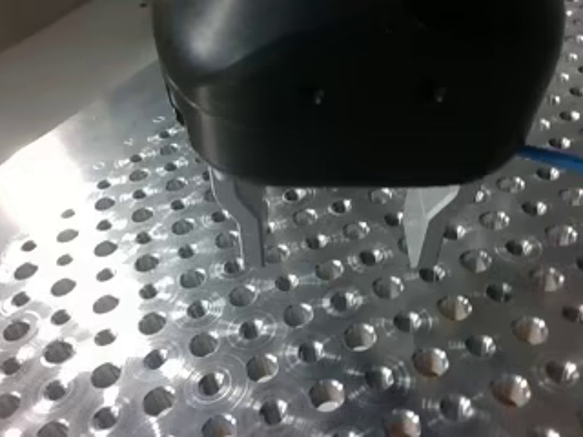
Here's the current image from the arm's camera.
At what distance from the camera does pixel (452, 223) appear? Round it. 18 centimeters.
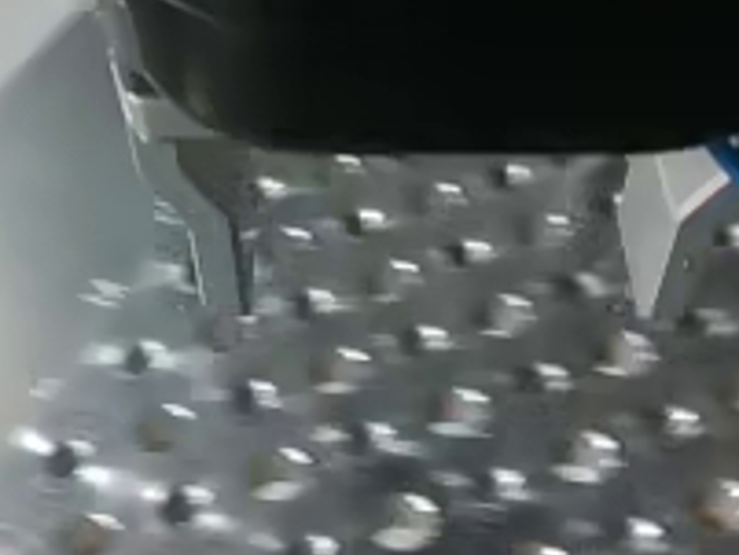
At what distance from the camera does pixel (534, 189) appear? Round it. 20 centimeters.
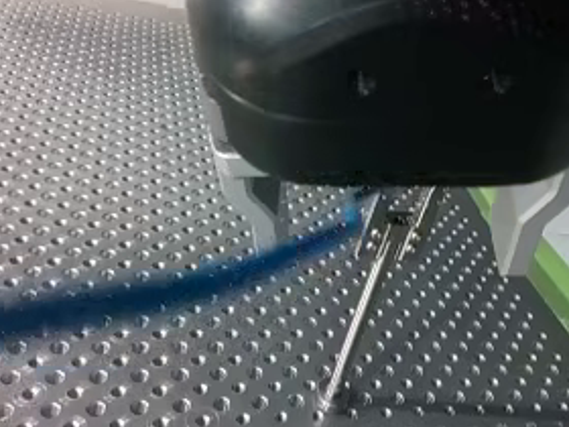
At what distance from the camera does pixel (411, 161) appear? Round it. 9 centimeters.
